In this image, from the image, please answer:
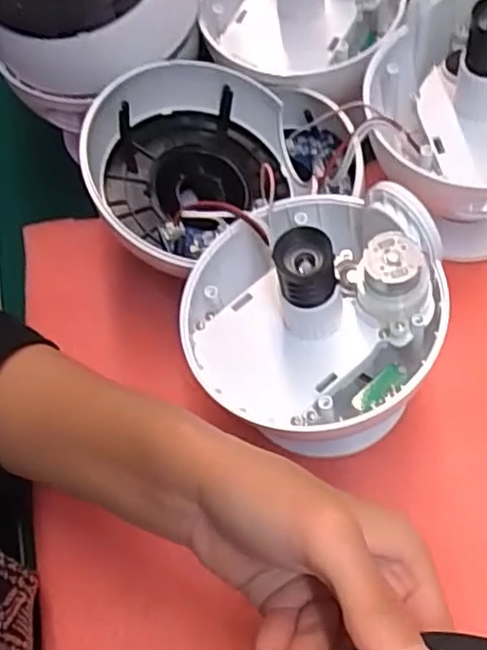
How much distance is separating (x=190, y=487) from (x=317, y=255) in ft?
0.349

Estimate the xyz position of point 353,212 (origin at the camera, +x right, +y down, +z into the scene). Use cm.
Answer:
(5.3, -4.8, 31.9)

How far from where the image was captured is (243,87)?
39.4 cm

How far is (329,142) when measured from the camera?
39.8 centimetres

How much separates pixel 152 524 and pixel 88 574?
106 millimetres

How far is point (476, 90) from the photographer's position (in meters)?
0.332

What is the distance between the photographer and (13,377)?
30.1cm

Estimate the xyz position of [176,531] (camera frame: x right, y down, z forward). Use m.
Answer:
(-0.025, 0.078, 0.234)

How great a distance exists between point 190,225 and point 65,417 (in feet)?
0.439

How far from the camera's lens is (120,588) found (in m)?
0.315

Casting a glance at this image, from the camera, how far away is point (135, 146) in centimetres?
39.8

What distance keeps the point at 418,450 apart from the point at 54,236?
260mm

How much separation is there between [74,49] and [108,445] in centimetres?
22.6

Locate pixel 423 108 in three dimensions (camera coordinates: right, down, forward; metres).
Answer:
(0.094, -0.105, 0.354)

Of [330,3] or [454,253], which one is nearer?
[454,253]

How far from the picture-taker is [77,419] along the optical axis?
271mm

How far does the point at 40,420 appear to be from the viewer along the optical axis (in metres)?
0.285

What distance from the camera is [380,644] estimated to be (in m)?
0.161
